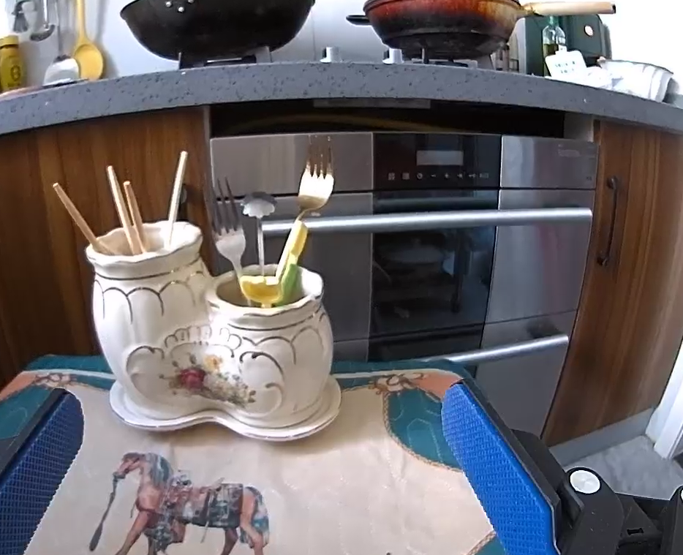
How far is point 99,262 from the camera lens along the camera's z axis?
0.259 m

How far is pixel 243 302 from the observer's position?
33.2 centimetres

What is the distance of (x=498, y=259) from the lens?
2.112 feet

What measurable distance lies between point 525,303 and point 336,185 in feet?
1.203

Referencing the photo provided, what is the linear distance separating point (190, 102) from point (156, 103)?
0.038m

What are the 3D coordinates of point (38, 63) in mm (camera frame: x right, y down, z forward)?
(-712, -524, 816)

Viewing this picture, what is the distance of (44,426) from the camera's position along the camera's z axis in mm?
78

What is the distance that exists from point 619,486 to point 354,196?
91.7cm

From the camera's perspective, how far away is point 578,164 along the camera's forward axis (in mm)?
624

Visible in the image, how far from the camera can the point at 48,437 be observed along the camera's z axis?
0.080 m

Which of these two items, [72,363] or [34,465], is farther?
[72,363]

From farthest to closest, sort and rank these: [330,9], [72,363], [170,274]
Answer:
1. [330,9]
2. [72,363]
3. [170,274]

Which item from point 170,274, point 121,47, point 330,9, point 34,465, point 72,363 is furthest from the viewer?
point 330,9

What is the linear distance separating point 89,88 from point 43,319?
32.4 cm

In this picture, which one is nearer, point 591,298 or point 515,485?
point 515,485

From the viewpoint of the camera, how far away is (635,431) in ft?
3.095

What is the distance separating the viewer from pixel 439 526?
0.246 meters

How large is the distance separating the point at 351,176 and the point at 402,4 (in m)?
0.402

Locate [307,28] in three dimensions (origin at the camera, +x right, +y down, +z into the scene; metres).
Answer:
(-0.063, -0.601, 0.974)

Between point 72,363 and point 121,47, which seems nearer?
point 72,363

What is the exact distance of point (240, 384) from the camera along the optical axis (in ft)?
0.934

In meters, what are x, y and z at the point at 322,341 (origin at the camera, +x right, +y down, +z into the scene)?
(-0.013, 0.043, 0.303)

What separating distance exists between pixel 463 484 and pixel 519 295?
458 millimetres
